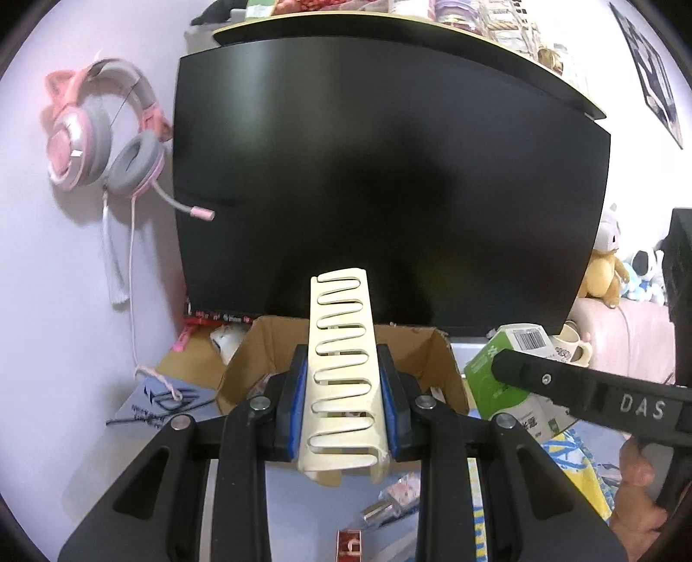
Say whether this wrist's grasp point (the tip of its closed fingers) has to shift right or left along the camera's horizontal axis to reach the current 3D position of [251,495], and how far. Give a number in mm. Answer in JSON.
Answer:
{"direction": "left", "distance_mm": 19}

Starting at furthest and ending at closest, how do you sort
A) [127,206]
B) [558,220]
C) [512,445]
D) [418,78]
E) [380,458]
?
[127,206], [558,220], [418,78], [380,458], [512,445]

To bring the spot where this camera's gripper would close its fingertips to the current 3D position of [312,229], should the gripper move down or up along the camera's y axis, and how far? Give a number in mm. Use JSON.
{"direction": "up", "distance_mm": 95}

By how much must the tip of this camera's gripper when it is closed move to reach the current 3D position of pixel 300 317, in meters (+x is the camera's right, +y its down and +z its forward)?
(-0.053, 0.010, 0.212)

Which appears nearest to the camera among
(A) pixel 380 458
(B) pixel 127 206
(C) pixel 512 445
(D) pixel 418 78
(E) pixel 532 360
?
(C) pixel 512 445

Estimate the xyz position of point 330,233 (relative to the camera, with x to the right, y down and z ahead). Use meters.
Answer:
(-0.013, -0.055, 0.292)

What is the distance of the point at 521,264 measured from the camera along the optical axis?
301 millimetres

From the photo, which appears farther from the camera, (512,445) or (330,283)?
(330,283)

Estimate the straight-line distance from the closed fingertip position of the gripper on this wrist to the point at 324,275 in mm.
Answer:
42

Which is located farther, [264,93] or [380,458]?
[264,93]

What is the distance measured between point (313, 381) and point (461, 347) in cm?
33.9

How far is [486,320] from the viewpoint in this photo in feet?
1.116

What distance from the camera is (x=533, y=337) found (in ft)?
0.447

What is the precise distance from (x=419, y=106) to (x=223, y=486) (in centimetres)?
31.2

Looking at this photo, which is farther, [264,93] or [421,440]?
[264,93]

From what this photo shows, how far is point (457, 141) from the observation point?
239 mm

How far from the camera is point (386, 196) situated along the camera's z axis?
0.894 feet

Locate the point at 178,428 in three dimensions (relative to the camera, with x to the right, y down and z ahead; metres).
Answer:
(-0.049, 0.043, 0.060)

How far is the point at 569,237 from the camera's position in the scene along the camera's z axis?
27.8 cm

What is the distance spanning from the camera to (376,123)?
0.776 ft

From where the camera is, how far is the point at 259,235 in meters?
0.294

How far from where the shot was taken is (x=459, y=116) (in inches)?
8.88

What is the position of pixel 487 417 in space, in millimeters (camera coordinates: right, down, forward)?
(90, 83, 132)

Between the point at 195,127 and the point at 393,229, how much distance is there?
0.260 m

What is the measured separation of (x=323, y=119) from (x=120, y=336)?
414 millimetres

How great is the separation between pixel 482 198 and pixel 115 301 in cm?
49.5

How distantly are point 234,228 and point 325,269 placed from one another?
0.391ft
